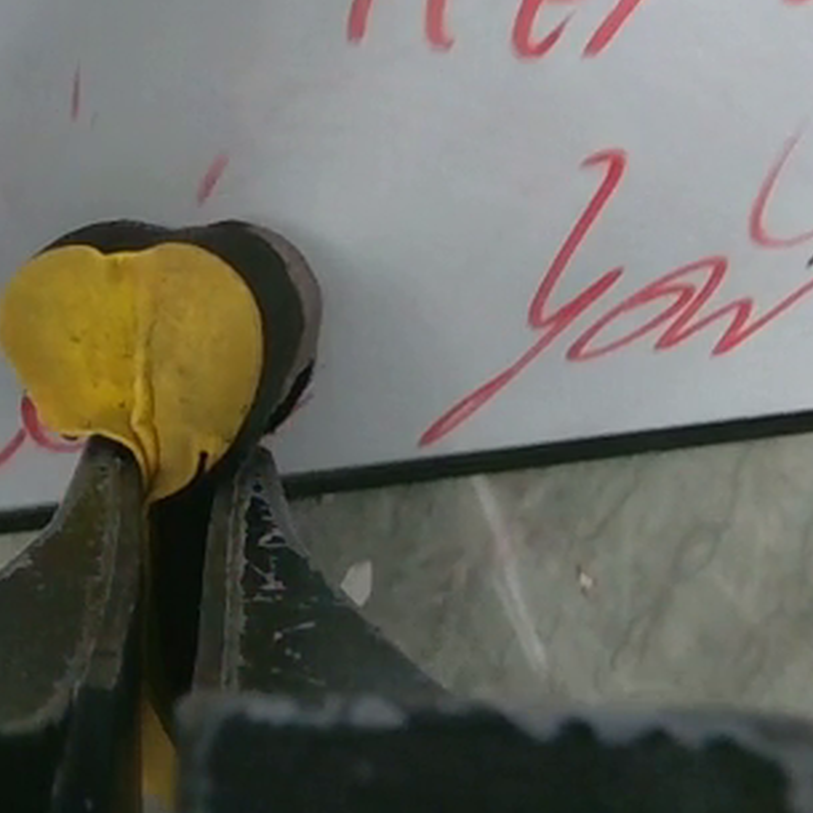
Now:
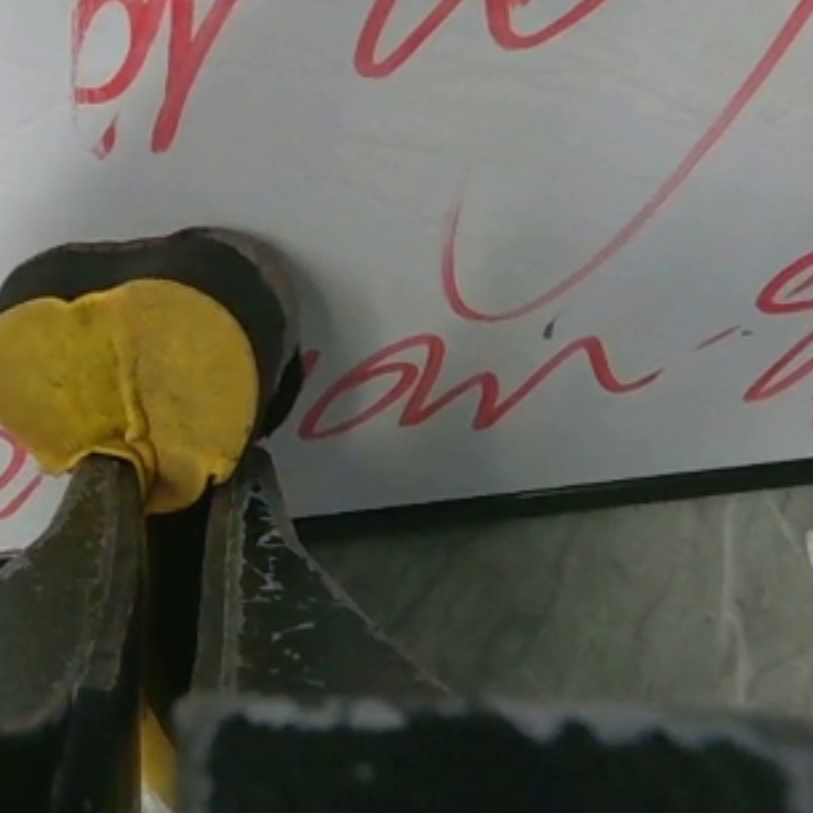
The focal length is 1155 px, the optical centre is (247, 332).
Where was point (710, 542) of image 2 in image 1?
out of view
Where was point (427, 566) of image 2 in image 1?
[629, 486]
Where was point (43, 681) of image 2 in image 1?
on the gripper
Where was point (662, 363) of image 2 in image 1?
out of view
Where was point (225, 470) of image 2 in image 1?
on the gripper
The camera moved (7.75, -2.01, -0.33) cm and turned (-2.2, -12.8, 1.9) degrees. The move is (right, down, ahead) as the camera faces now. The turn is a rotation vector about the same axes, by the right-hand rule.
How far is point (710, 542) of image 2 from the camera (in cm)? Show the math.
Match in image 1: out of view, so can't triangulate
Depth by eye ≈ 17.1 cm
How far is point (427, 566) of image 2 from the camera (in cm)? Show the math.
Match in image 1: (629, 486)
Lens distortion: small
Corrected for the turn = (629, 486) rotated by (2.2, 12.8, -1.9) degrees = (946, 437)
Parallax in x = 946 − 427 = 519 px
Pixels from centre = 946 − 247 = 699 px
Depth = (focal length × move right − pixels from centre × move ahead) ÷ parallax = (1155 × 7.75 − 699 × (-0.33)) ÷ 519 = (8951.25 − (-230.67)) ÷ 519 = 9181.92 ÷ 519 = 17.7 cm
